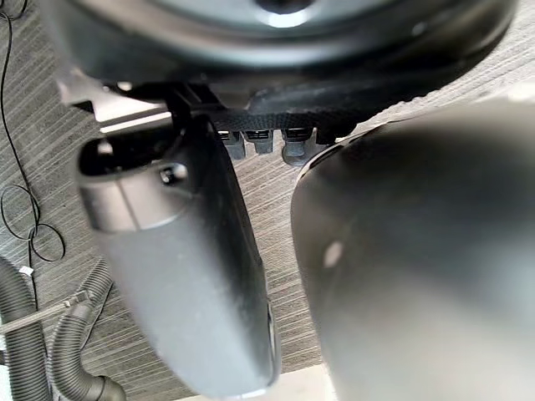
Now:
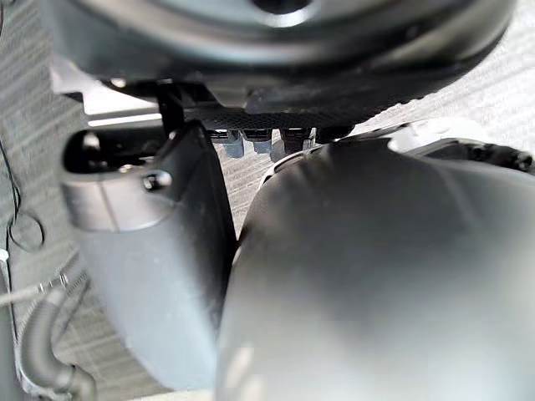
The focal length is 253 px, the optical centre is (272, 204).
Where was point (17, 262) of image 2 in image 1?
[41, 274]
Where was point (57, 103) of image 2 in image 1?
[69, 115]
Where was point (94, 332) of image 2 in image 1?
[119, 338]
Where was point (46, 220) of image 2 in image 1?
[65, 230]
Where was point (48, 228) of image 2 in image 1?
[68, 239]
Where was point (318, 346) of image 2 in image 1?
out of view
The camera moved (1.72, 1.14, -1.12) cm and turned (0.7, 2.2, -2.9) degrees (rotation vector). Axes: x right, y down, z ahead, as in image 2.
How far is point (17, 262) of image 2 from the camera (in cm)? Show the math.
In image 1: (41, 274)
Lens distortion: small
Without the rotation = (41, 274) rotated by (-0.7, -2.2, 2.9) degrees = (18, 268)
Disparity in y = 268 - 262 = 6 px, too small to triangulate
Depth ≈ 80.1 cm
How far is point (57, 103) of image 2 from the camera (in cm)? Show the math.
In image 1: (69, 115)
Lens distortion: small
Without the rotation = (69, 115) rotated by (-0.7, -2.2, 2.9) degrees = (58, 105)
Disparity in y = 105 - 103 = 2 px, too small to triangulate
Depth ≈ 70.3 cm
